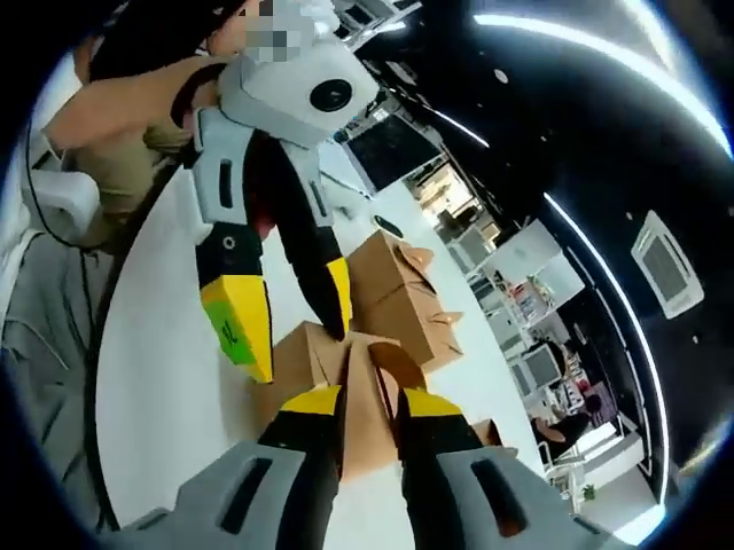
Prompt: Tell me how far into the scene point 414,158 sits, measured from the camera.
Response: 619 mm.

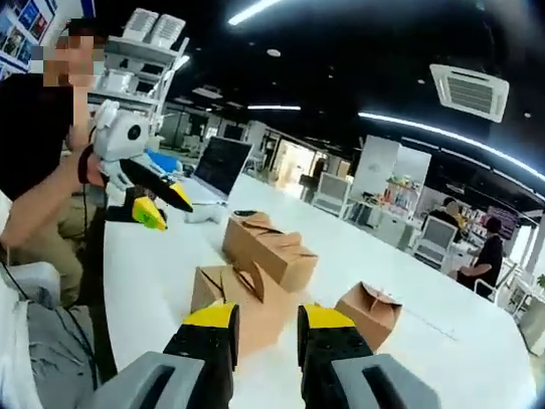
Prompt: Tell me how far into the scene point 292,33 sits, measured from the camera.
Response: 2125 mm.

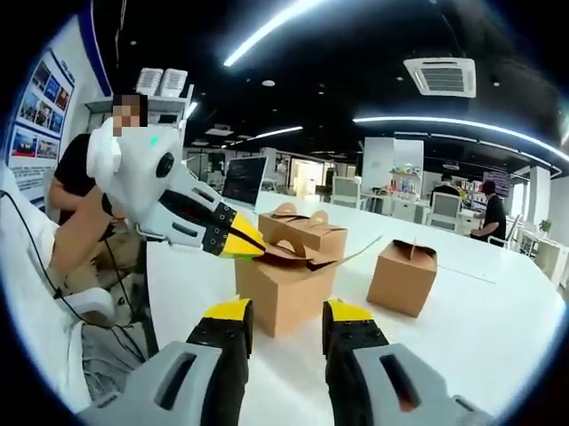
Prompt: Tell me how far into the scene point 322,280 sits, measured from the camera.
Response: 201 mm.

